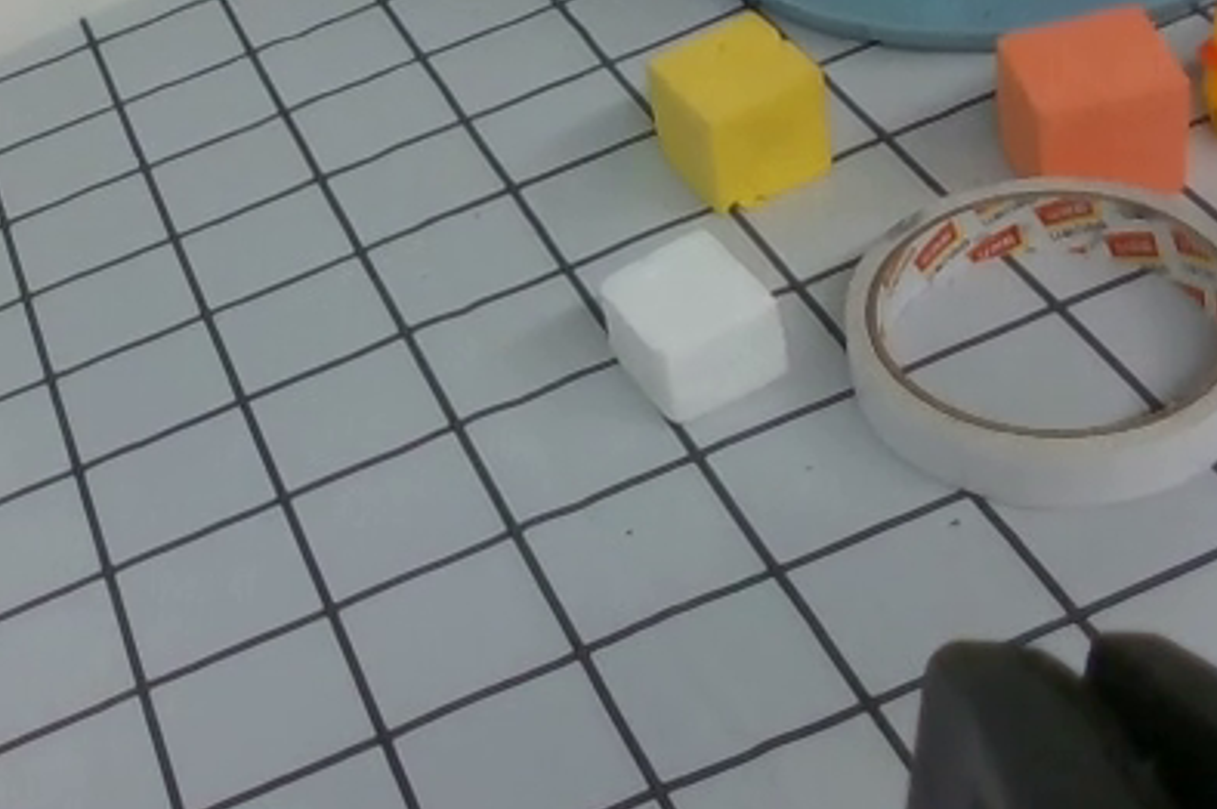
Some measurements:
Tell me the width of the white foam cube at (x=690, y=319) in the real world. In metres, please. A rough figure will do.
0.04m.

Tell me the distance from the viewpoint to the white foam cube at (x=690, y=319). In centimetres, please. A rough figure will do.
45cm.

